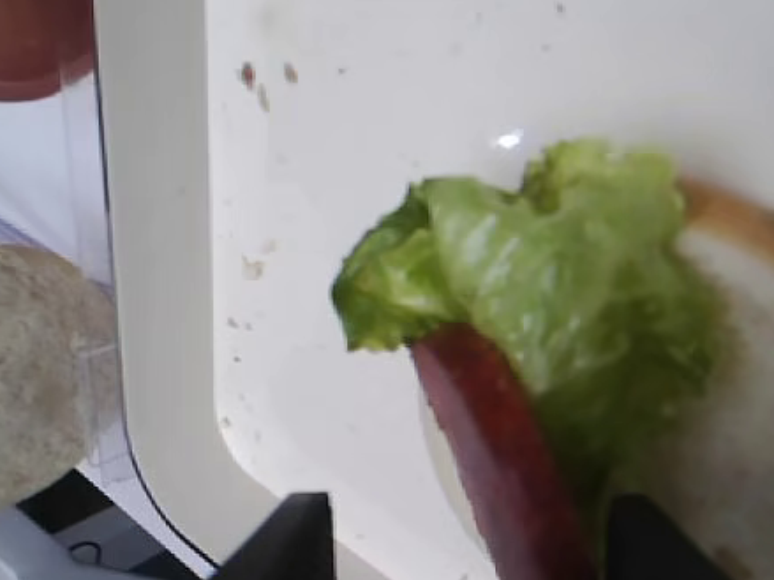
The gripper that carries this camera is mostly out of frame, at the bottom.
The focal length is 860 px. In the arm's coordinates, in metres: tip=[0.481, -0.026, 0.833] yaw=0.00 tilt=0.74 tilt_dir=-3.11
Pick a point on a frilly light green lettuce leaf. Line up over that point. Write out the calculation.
Frilly light green lettuce leaf: pixel (549, 270)
Spot straight below the gripper: (485, 552)
Offset right in the image ≈ -0.001 m
Offset up in the image ≈ 0.038 m
Image right, in the arm's axes = (cos(yaw), sin(yaw)) = (cos(0.00), sin(0.00)) = (1.000, 0.000)
Image up, in the arm's axes = (-sin(yaw), cos(yaw)) = (0.000, 1.000)
Move = offset right * image right + offset up * image up = -0.001 * (1.000, 0.000) + 0.038 * (0.000, 1.000) = (-0.001, 0.038) m
Goal = tip + move = (0.481, -0.026) + (-0.001, 0.038) = (0.480, 0.012) m
Distance to move = sqrt((-0.001)^2 + 0.038^2) = 0.038 m
Already lined up (within 0.02 m)? 0.038 >= 0.02, so no
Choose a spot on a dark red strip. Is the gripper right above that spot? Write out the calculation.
Dark red strip: pixel (513, 490)
Spot straight below the gripper: (485, 552)
Offset right in the image ≈ 0.003 m
Offset up in the image ≈ 0.011 m
Image right, in the arm's axes = (cos(yaw), sin(yaw)) = (cos(0.00), sin(0.00)) = (1.000, 0.000)
Image up, in the arm's axes = (-sin(yaw), cos(yaw)) = (0.000, 1.000)
Move = offset right * image right + offset up * image up = 0.003 * (1.000, 0.000) + 0.011 * (0.000, 1.000) = (0.003, 0.011) m
Goal = tip + move = (0.481, -0.026) + (0.003, 0.011) = (0.484, -0.015) m
Distance to move = sqrt(0.003^2 + 0.011^2) = 0.011 m
Lined up (within 0.02 m)? 0.011 < 0.02, so yes
